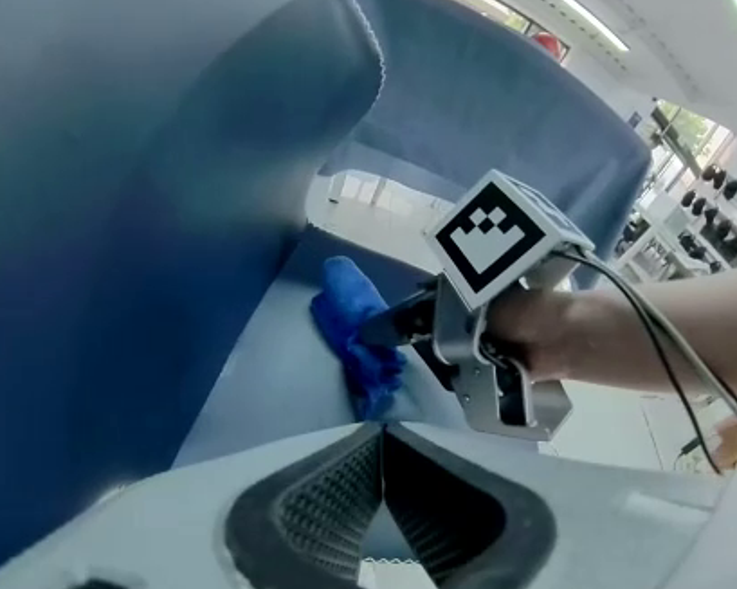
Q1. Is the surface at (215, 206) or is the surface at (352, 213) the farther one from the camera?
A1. the surface at (352, 213)

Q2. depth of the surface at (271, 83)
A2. around 169 mm

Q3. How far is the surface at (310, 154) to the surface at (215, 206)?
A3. around 155 mm

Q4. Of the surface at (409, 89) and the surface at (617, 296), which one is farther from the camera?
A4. the surface at (409, 89)

